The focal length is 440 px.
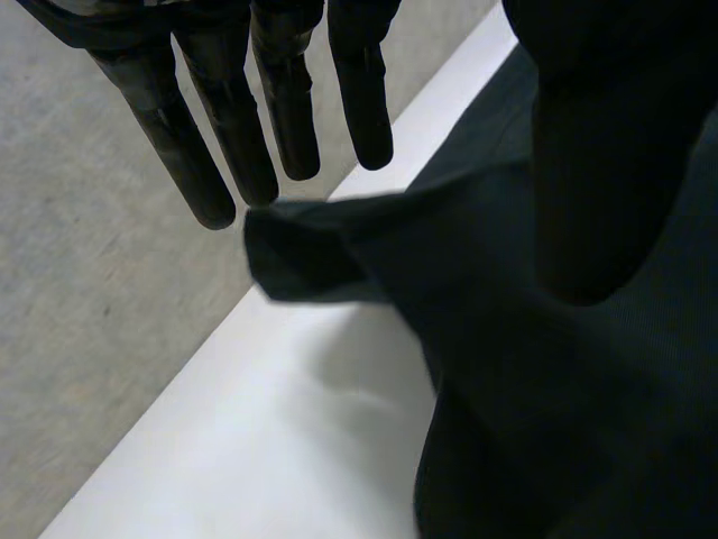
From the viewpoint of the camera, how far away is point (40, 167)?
1.389ft

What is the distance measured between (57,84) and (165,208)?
0.15 m

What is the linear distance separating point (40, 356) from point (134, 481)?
0.15 meters

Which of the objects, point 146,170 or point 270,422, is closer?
point 270,422

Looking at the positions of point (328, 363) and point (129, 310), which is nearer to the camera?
point (328, 363)

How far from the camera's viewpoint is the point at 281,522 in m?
0.28

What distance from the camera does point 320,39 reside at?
0.58m

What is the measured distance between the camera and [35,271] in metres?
0.42

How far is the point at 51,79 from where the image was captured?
427 mm

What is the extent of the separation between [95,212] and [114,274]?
0.07 meters

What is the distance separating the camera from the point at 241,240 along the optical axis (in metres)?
0.53

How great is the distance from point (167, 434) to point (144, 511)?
7.0cm

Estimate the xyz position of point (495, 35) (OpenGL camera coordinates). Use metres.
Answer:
(0.201, 0.354, -0.650)

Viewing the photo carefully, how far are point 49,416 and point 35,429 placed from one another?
1.6 centimetres

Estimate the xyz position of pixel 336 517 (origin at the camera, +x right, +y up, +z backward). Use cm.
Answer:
(-1.4, -14.6, -26.3)

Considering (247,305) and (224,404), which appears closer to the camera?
(224,404)

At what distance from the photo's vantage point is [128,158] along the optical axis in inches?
18.22

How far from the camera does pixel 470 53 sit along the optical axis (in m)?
0.66

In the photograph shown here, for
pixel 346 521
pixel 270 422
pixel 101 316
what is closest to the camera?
pixel 346 521

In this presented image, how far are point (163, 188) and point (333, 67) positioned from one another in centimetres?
27.7

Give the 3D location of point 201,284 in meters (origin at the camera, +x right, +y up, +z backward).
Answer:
(-0.181, -0.013, -0.502)

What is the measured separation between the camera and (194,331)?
497mm

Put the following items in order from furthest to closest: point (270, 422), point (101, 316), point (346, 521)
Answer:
point (101, 316)
point (270, 422)
point (346, 521)
